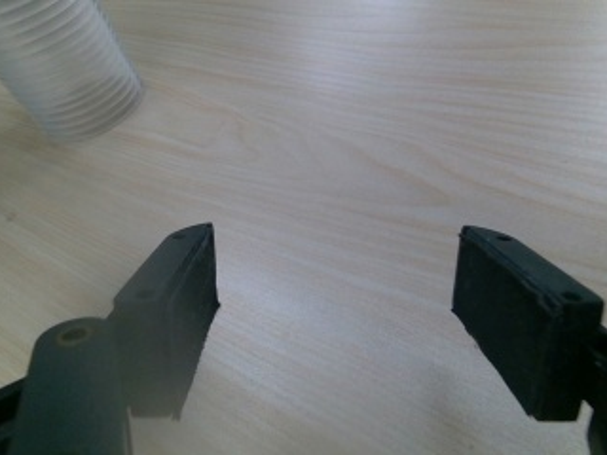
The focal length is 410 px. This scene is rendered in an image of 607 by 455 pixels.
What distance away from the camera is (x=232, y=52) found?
10.83 inches

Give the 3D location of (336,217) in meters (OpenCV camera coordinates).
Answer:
(0.014, -0.005, 0.178)

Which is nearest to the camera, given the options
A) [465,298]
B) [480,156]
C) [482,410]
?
[465,298]

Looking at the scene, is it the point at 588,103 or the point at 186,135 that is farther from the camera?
the point at 186,135

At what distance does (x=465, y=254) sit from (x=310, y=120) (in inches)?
5.48

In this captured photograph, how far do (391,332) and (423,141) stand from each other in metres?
0.10

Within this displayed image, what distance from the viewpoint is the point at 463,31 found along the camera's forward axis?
0.24 meters

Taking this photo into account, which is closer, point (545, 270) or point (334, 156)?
point (545, 270)

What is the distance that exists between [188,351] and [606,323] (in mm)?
131

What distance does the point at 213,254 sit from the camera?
0.353 feet

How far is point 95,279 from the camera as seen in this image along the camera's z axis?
182mm

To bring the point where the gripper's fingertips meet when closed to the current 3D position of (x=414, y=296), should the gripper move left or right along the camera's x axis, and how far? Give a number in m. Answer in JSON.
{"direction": "right", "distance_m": 0.033}

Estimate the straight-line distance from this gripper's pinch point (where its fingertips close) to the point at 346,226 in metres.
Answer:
0.06

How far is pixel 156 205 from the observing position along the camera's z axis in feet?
0.66

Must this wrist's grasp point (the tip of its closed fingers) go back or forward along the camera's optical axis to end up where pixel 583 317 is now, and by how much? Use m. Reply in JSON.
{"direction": "back", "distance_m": 0.044}

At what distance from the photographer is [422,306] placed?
148mm

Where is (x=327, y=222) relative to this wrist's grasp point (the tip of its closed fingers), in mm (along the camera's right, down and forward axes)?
(3, -8, 65)

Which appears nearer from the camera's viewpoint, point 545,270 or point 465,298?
point 545,270

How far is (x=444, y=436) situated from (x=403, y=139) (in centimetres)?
12.9

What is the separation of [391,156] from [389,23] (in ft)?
0.39

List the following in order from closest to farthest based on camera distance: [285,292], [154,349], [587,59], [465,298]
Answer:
[154,349], [465,298], [285,292], [587,59]

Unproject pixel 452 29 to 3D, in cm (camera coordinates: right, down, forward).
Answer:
(8.8, -11.8, 24.4)

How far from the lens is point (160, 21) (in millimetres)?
324

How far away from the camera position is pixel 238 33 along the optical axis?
289mm

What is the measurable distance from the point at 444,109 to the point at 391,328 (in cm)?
11.9

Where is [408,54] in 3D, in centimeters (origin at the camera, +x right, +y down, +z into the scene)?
(6.1, -10.0, 23.8)

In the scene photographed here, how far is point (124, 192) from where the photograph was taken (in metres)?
0.21
